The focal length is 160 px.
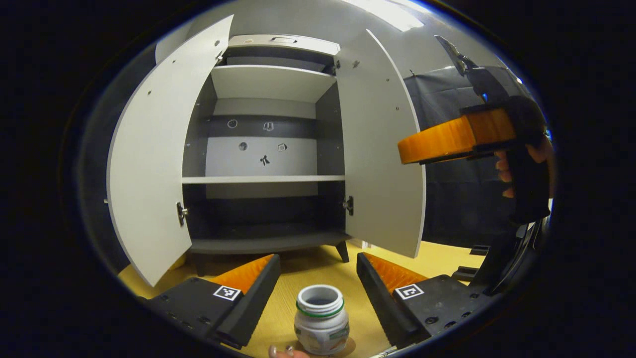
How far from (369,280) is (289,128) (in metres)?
0.709

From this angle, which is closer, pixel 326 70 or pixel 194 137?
pixel 194 137

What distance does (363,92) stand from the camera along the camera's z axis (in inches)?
14.25

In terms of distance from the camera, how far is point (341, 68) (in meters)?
0.444

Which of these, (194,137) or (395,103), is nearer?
(395,103)

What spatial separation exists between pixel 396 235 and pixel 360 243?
34.6 centimetres

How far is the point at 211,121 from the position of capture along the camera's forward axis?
1.779 feet

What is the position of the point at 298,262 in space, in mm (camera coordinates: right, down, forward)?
(-67, 334, 507)

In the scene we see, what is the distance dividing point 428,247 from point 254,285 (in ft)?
2.255

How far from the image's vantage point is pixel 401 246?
0.911ft

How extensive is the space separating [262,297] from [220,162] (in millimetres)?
636

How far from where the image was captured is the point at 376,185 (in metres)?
0.355

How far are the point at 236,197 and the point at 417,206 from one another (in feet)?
1.997

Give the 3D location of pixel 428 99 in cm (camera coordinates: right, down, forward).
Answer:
(83.8, -70.4, 81.0)

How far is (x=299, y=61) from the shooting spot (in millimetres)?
538

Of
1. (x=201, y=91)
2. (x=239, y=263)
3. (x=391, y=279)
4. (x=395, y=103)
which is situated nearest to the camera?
(x=391, y=279)

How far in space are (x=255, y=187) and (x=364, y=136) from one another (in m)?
0.462

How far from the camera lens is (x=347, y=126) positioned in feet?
1.488

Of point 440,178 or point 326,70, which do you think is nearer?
point 326,70

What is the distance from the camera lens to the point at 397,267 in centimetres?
9.9

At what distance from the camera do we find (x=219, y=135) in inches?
22.21

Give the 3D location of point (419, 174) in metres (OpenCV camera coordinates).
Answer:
(0.188, -0.016, 0.248)

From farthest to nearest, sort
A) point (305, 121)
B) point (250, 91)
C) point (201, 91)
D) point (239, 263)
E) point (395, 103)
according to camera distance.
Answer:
1. point (305, 121)
2. point (250, 91)
3. point (239, 263)
4. point (201, 91)
5. point (395, 103)
